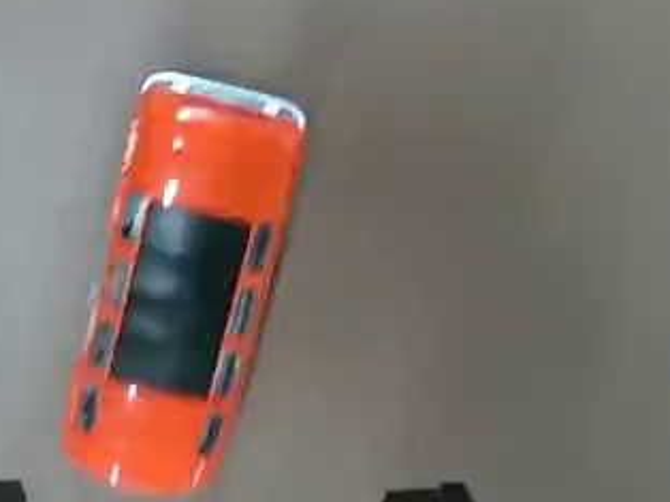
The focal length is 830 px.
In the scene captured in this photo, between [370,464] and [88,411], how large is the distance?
10.7 cm

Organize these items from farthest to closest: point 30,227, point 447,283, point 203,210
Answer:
point 447,283, point 30,227, point 203,210

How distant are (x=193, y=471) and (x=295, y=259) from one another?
0.077 metres

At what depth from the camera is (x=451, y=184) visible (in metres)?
0.279

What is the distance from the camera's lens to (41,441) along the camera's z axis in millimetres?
273

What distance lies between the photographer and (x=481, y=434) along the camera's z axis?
0.296 m

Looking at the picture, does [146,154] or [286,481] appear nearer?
[146,154]

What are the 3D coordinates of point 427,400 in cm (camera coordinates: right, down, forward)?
(3.2, 5.2, 29.1)

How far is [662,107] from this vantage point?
285mm

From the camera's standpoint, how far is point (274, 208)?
22.9 cm

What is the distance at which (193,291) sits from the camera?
0.224m

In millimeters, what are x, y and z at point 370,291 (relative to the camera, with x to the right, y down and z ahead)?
(11, 14, 281)

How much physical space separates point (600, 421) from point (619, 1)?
0.474 ft

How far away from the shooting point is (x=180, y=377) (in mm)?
227

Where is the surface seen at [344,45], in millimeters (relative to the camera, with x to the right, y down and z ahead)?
(3, -66, 266)

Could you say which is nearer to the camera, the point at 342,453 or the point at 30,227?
the point at 30,227

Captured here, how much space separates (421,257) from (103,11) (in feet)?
0.428

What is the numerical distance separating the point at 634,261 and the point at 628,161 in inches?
1.37

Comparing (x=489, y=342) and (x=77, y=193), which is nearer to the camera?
(x=77, y=193)

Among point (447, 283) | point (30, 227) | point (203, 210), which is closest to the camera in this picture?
point (203, 210)

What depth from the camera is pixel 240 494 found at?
0.286 meters

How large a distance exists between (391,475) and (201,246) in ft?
0.395

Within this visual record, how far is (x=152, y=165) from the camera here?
220 mm
